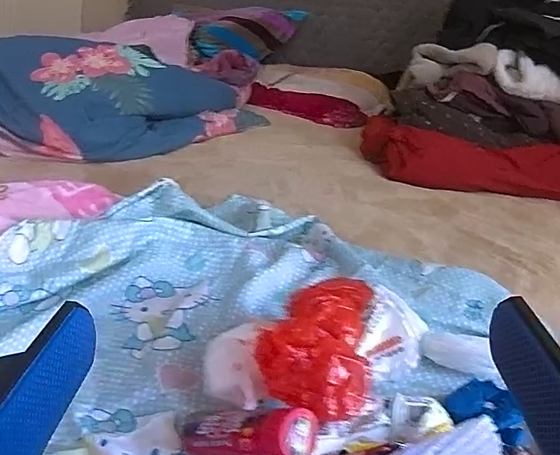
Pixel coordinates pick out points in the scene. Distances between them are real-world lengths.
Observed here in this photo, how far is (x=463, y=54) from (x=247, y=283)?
803 mm

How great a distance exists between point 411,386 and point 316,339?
0.130 metres

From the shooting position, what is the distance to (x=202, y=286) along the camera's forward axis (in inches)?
18.88

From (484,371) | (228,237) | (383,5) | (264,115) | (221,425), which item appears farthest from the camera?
(383,5)

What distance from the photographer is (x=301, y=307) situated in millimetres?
332

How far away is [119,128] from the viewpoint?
89.4cm

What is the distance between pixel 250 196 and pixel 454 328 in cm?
44.0

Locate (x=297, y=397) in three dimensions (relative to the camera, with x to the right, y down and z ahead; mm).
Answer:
(11, 103, 278)

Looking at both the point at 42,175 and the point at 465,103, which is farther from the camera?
the point at 465,103

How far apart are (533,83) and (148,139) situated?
32.77 inches

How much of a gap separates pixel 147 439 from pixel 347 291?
184mm

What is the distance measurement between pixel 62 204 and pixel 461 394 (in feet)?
1.720

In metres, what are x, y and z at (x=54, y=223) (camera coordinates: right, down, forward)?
(-0.249, 0.000, 0.490)

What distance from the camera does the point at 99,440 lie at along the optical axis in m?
0.290

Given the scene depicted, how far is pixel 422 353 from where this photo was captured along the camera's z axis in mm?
404

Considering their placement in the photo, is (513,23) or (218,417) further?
(513,23)

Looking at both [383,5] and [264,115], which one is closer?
[264,115]

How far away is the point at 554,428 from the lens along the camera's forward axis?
0.253ft

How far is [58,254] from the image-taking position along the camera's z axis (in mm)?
474

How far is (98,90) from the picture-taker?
89.3 cm

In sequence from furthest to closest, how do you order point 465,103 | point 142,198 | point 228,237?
point 465,103 → point 142,198 → point 228,237

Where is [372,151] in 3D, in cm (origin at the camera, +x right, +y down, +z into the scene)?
(19.7, -15.9, 99.6)

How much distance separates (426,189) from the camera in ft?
2.853
